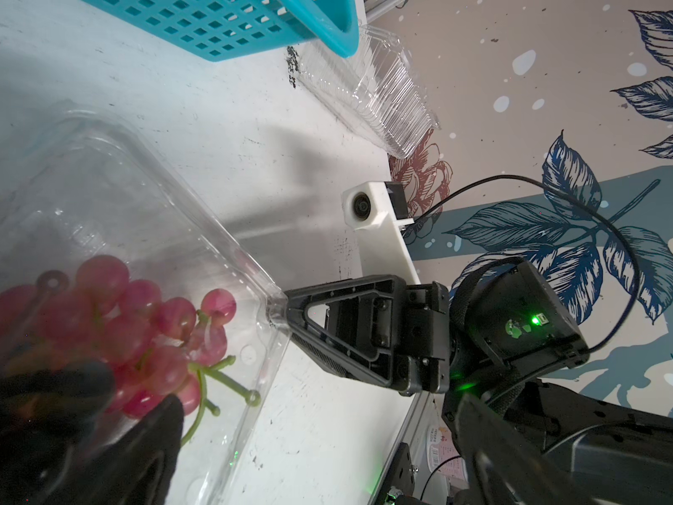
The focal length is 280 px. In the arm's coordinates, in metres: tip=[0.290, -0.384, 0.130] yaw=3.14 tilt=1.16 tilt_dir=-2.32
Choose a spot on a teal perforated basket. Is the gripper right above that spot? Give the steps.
Teal perforated basket: at (216, 28)
Where the gripper would land: (197, 387)
Error right in the image ≈ -0.012 m (measured in the arm's xy plane; from this camera angle, the point appears right of the landing spot)
Error up in the image ≈ 0.184 m
Image right, in the arm's axes = (cos(yaw), sin(yaw)) = (cos(3.14), sin(3.14)) = (-1.000, 0.002)
Image up, in the arm's axes = (-sin(yaw), cos(yaw)) = (-0.002, -1.000)
Move = error right * image right + error up * image up = -0.012 * (-1.000, 0.002) + 0.184 * (-0.002, -1.000) = (0.012, -0.184) m
Target = tip + move = (0.290, -0.384) + (0.012, -0.184) = (0.302, -0.568) m
Length of the move = sqrt(0.012^2 + (-0.184)^2) = 0.184 m
Lined up (within 0.02 m)? 0.184 >= 0.02, so no
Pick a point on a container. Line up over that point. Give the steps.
Container: at (76, 195)
Where the gripper would land: (197, 387)
Error right in the image ≈ -0.046 m
Error up in the image ≈ 0.083 m
Image right, in the arm's axes = (cos(yaw), sin(yaw)) = (cos(3.14), sin(3.14)) = (-1.000, 0.002)
Image up, in the arm's axes = (-sin(yaw), cos(yaw)) = (-0.002, -1.000)
Move = error right * image right + error up * image up = -0.046 * (-1.000, 0.002) + 0.083 * (-0.002, -1.000) = (0.046, -0.083) m
Target = tip + move = (0.290, -0.384) + (0.046, -0.083) = (0.336, -0.467) m
Length of the move = sqrt(0.046^2 + (-0.083)^2) = 0.095 m
Lined up before moving (within 0.02 m)? 0.095 >= 0.02, so no
